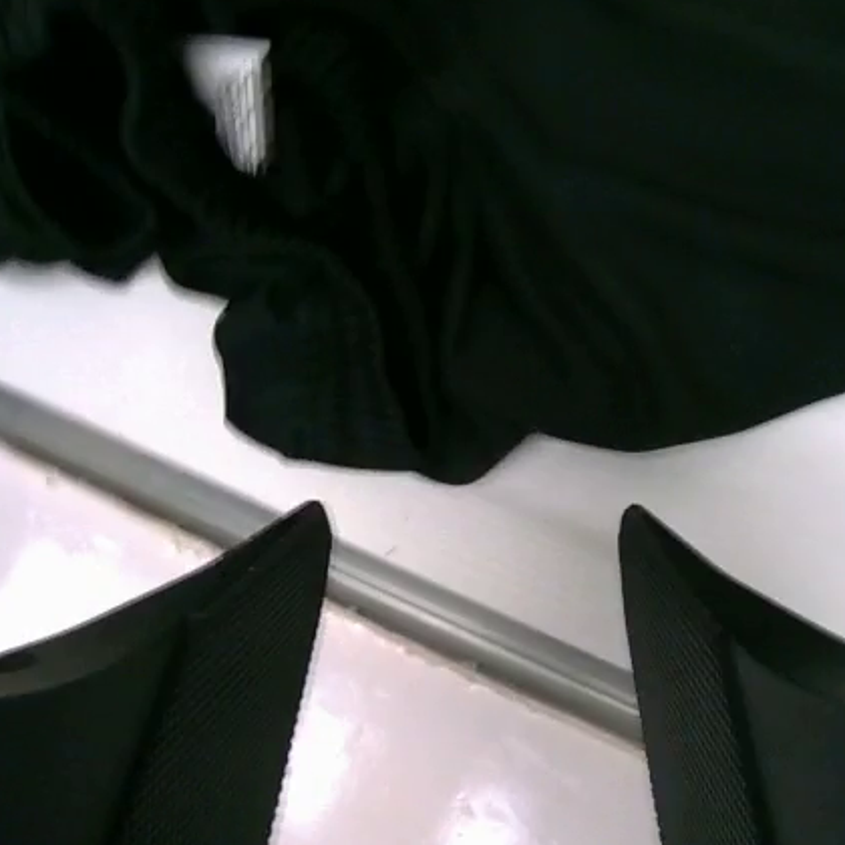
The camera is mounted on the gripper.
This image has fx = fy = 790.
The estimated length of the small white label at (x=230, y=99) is 4.1 cm.
